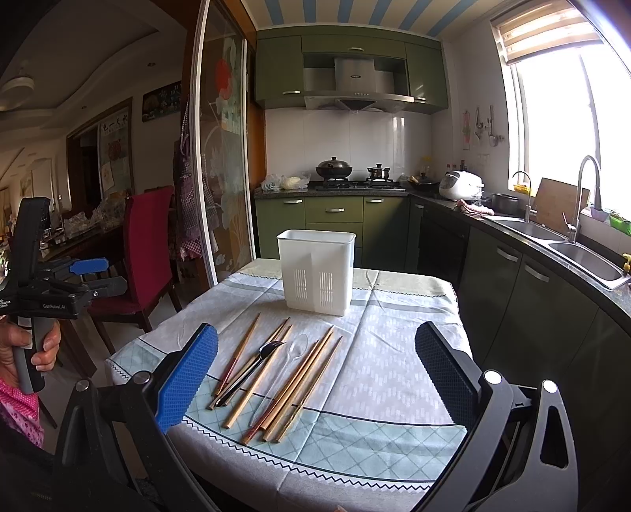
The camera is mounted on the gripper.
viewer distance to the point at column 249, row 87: 158 cm.
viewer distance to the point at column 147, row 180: 228 cm.
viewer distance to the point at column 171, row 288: 134 cm.
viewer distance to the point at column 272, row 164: 225 cm.
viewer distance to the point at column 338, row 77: 166 cm.
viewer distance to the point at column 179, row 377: 7 cm.
